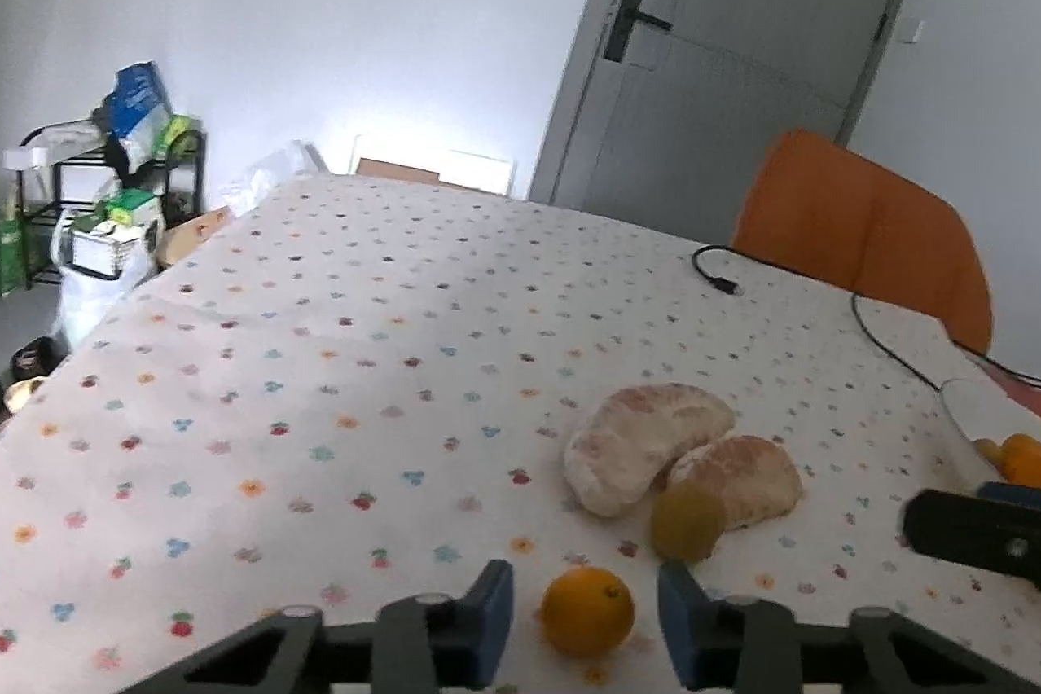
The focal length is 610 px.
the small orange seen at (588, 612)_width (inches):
1.0
